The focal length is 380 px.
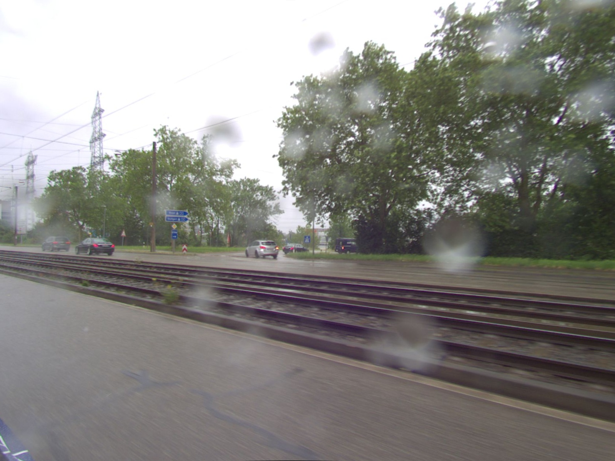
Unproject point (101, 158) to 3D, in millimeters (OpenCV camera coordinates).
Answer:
(-25570, -8720, 46618)

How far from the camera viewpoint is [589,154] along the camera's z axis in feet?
64.5

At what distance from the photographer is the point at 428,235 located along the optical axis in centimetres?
3097

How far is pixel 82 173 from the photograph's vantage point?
2487 inches

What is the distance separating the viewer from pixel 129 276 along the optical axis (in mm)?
14637

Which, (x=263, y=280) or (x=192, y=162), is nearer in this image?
(x=263, y=280)

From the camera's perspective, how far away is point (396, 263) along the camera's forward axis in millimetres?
25632

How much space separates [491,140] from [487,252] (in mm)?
8732

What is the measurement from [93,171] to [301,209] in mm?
45665

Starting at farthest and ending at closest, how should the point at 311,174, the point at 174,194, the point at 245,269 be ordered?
the point at 174,194
the point at 311,174
the point at 245,269

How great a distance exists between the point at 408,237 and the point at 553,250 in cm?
1074

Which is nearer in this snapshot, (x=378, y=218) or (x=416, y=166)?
(x=416, y=166)

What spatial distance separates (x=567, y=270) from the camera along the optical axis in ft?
66.8

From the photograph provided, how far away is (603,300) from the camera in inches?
324

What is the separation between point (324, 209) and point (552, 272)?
920 inches

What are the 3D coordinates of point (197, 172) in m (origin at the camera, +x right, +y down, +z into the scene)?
(-13.34, -6.83, 45.97)

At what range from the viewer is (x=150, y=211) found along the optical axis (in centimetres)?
4379

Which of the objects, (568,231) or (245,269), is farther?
(568,231)

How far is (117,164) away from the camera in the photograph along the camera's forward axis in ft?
154

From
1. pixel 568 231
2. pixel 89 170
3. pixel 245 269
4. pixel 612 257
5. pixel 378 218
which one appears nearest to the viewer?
pixel 245 269

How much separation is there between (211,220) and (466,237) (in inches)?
1398

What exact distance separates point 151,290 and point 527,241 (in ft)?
78.1

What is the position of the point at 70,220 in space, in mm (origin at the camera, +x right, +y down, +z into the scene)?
(-40572, -1648, 64270)
